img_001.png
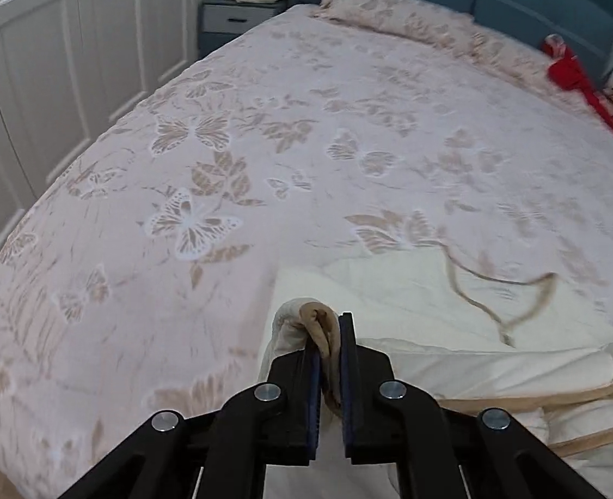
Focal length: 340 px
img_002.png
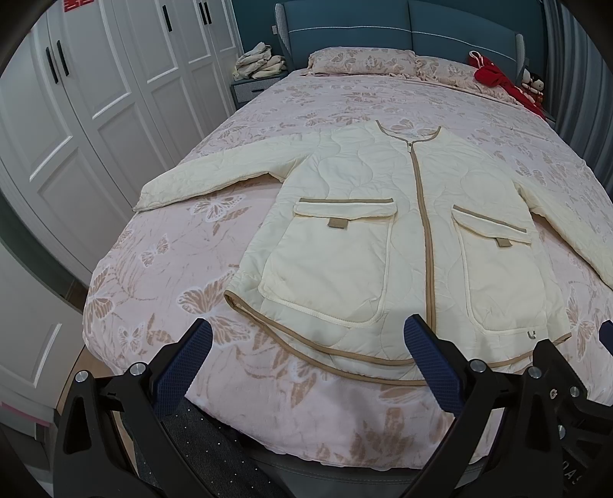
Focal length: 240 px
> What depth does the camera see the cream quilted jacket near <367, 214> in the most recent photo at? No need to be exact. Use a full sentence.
The camera depth at the cream quilted jacket near <367, 214> in the most recent photo is 14in.
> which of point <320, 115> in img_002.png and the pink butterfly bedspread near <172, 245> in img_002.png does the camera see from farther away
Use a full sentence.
Between point <320, 115> in img_002.png and the pink butterfly bedspread near <172, 245> in img_002.png, the greater distance from the camera belongs to point <320, 115> in img_002.png.
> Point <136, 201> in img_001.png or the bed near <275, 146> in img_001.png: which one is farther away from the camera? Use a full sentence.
Comparing point <136, 201> in img_001.png with the bed near <275, 146> in img_001.png, the object at greater depth is the bed near <275, 146> in img_001.png.
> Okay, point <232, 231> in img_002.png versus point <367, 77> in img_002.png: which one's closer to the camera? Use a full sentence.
Of point <232, 231> in img_002.png and point <367, 77> in img_002.png, nearest the camera position is point <232, 231> in img_002.png.
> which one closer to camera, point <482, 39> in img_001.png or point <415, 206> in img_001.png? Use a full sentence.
Looking at point <482, 39> in img_001.png and point <415, 206> in img_001.png, what sits nearer the lens is point <415, 206> in img_001.png.
